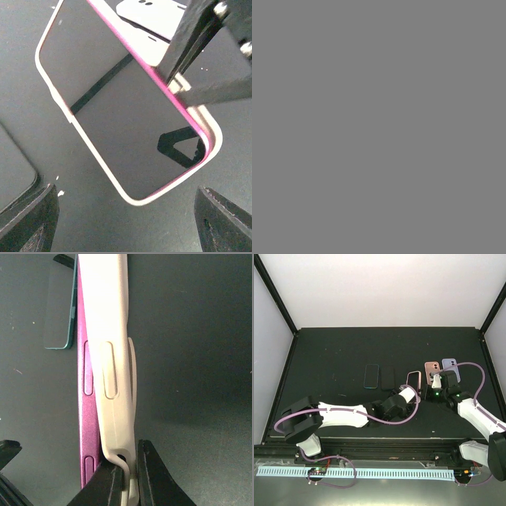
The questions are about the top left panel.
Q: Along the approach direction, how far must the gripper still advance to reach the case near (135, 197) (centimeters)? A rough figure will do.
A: 3
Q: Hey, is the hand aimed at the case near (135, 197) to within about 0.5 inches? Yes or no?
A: no
